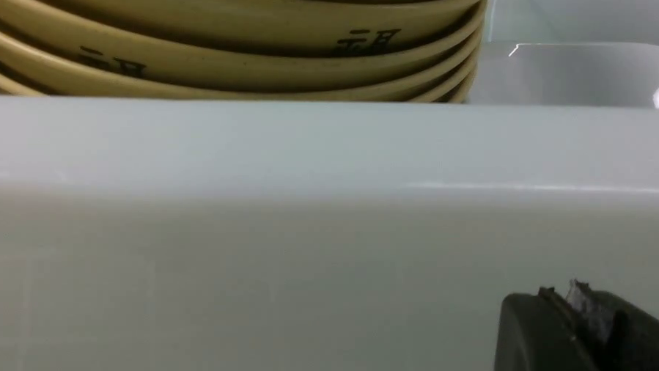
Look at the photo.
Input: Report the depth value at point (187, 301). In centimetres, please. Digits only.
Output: 15.5
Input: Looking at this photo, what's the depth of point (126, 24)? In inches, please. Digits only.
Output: 7.3
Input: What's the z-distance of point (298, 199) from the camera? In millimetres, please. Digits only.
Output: 129
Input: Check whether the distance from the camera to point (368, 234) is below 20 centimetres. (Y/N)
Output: Y
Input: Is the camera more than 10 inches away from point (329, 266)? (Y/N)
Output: N
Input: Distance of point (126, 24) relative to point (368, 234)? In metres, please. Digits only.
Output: 0.099
